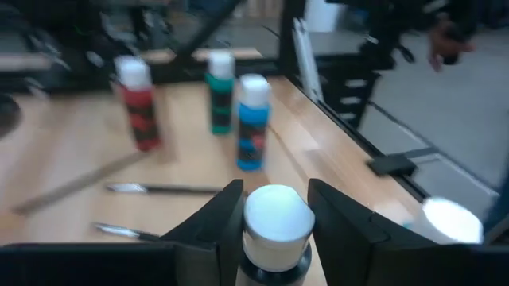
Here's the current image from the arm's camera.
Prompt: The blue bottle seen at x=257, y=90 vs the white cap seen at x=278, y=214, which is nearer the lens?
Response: The white cap, it seems.

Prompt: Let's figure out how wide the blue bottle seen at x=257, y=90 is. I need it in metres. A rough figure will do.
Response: Close to 0.03m.

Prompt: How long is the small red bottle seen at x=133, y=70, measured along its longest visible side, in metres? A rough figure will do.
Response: I make the small red bottle seen at x=133, y=70 about 0.10m.

